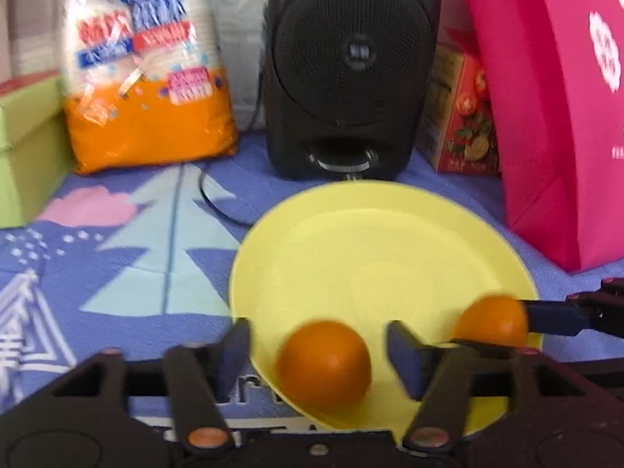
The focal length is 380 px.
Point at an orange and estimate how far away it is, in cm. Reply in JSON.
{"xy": [325, 369], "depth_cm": 15.7}
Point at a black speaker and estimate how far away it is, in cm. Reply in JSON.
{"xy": [354, 33], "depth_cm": 24.6}
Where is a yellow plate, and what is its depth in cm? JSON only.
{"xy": [383, 256], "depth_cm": 25.1}
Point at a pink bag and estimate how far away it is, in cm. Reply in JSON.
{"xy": [572, 69], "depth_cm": 22.2}
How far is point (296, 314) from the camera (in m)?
0.21
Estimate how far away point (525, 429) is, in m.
0.06
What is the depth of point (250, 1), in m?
0.33
